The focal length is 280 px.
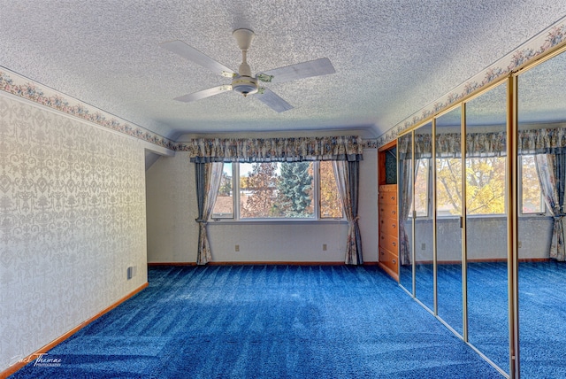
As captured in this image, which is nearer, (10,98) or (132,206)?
(10,98)

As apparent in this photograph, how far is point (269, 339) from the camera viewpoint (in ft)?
8.57

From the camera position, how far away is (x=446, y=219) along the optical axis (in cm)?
274

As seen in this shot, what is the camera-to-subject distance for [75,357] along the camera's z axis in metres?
2.38

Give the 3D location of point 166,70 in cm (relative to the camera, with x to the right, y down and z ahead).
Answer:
(-101, -104, 248)

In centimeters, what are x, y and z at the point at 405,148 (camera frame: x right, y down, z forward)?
(159, -53, 368)

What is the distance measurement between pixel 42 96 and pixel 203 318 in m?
2.55

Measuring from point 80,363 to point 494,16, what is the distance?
3.85 metres

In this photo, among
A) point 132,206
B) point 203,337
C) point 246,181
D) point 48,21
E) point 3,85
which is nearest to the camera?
point 48,21

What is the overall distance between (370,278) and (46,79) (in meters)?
4.44

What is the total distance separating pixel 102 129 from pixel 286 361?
3.08 metres

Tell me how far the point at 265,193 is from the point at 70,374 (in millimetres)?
3602

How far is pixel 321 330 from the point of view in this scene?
276 centimetres

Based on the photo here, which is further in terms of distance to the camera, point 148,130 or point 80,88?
point 148,130

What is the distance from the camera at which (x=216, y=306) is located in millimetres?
3348

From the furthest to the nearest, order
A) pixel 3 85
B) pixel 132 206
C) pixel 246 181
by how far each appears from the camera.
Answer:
pixel 246 181, pixel 132 206, pixel 3 85

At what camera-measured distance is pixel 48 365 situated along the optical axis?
2.28 meters

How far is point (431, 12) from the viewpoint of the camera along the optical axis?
1.71m

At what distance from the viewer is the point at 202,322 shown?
296cm

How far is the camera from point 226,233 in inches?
205

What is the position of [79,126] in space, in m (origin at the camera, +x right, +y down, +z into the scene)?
(-2.06, -0.64, 2.87)

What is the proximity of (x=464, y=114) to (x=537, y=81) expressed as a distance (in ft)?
2.26
